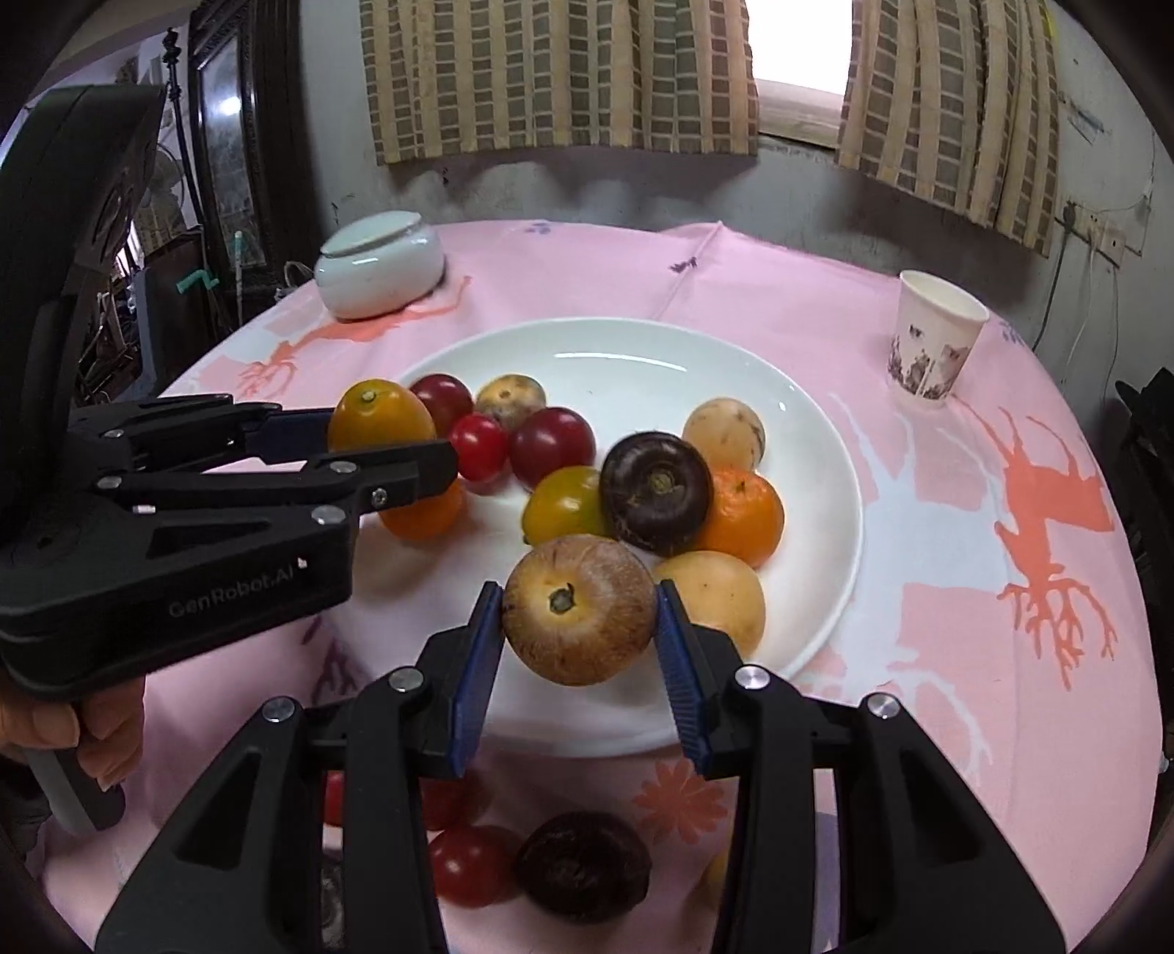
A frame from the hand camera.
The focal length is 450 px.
1. What is the camera-relative position of the paper cup, in centimetres, with the axes x right, y down, z forward?
(22.2, -9.9, 20.1)
